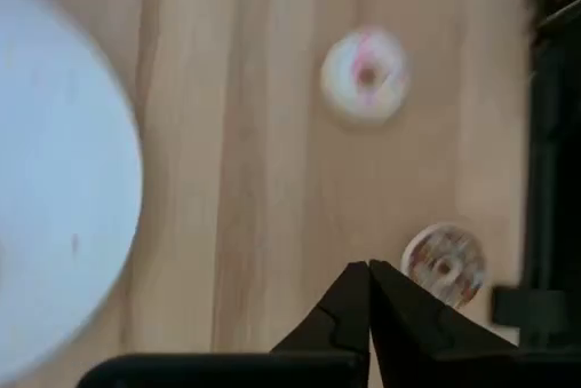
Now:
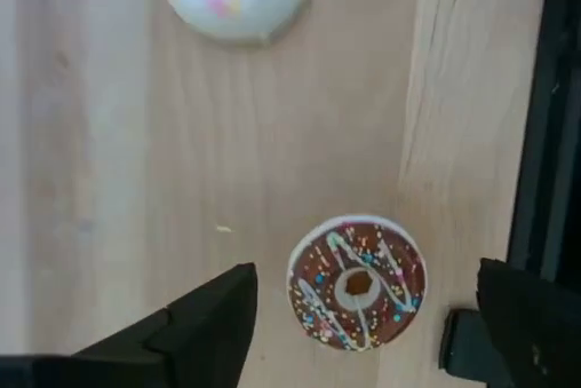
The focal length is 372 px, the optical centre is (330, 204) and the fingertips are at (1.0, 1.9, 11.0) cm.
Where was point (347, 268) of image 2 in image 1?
[440, 258]
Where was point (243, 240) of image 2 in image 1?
[366, 244]
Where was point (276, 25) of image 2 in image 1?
[389, 115]
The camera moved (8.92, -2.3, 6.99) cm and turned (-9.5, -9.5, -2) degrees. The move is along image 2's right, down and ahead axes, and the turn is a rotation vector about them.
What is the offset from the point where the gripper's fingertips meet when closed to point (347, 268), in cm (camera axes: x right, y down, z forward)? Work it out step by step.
Match in image 1: (440, 258)
Lens distortion: small
Without the rotation = (440, 258) rotated by (9.5, 9.5, 2) degrees = (509, 202)
Disparity in x = 509 - 347 = 162 px
Pixels from centre = 509 - 330 = 179 px
Depth = (focal length * move right - pixels from centre * move ahead) / disparity = (372 * 8.92 - 179 * 6.99) / 162 = (3318.24 - 1251.21) / 162 = 2067.03 / 162 = 12.8 cm
Right of the camera = (x - centre x) * depth / focal length = (347 - 330) * 12.8 / 372 = 0.6 cm
Down from the camera = (y - centre y) * depth / focal length = (268 - 204) * 12.8 / 372 = 2.2 cm
Offset = (right, down, depth) - fingertips = (0.6, 2.2, 12.8) - (1.0, 1.9, 11.0) = (-0.4, 0.3, 1.8) cm
Between the fingers? no
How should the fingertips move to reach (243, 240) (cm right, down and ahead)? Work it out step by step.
Match in image 1: (366, 244)
Lens distortion: small
Without the rotation = (366, 244) rotated by (9.5, 9.5, 2) degrees = (429, 185)
Disparity in x = 429 - 243 = 186 px
Pixels from centre = 429 - 330 = 99 px
Depth = (focal length * move right - pixels from centre * move ahead) / disparity = (372 * 8.92 - 99 * 6.99) / 186 = (3318.24 - 692.01) / 186 = 2626.23 / 186 = 14.1 cm
Right of the camera = (x - centre x) * depth / focal length = (243 - 330) * 14.1 / 372 = -3.3 cm
Down from the camera = (y - centre y) * depth / focal length = (240 - 204) * 14.1 / 372 = 1.4 cm
Offset = (right, down, depth) - fingertips = (-3.3, 1.4, 14.1) - (1.0, 1.9, 11.0) = (-4.3, -0.5, 3.1) cm
Between the fingers? no
